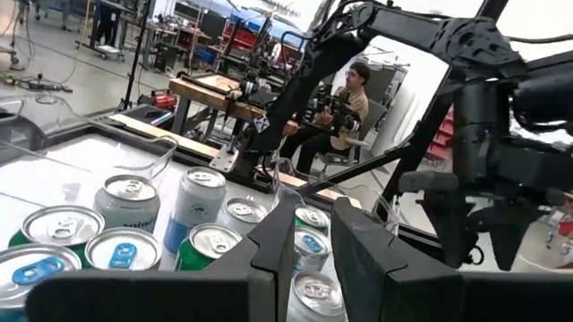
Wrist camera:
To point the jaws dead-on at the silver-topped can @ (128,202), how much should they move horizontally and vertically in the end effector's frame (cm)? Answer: 17.7 centimeters to the left; 8.5 centimeters down
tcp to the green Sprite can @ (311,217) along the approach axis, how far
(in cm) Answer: Approximately 26.8 centimeters
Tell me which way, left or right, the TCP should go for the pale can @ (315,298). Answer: Right
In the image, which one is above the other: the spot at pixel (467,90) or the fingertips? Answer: The spot at pixel (467,90)
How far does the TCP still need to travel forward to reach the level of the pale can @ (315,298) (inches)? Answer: Approximately 4.5 inches
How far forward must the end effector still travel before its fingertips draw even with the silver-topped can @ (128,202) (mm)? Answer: Approximately 171 millimeters
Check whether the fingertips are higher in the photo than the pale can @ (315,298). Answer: Yes
